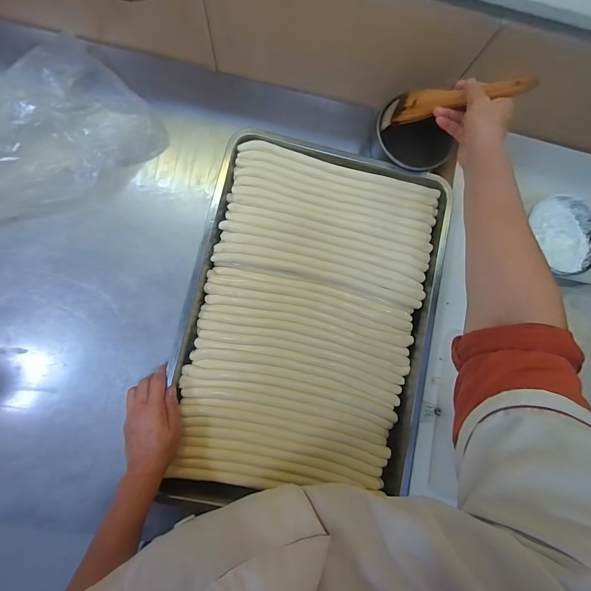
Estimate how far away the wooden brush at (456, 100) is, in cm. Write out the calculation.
Opposite edges: (387, 113), (536, 79)
Real span across the view ≈ 21.6 cm
Span in the image = sqrt((536 - 387)^2 + (113 - 79)^2) = 153 px
Focal length ≈ 310 px
Depth = focal length * real span / span in the image = 310 * 21.6 / 153 = 43.8 cm
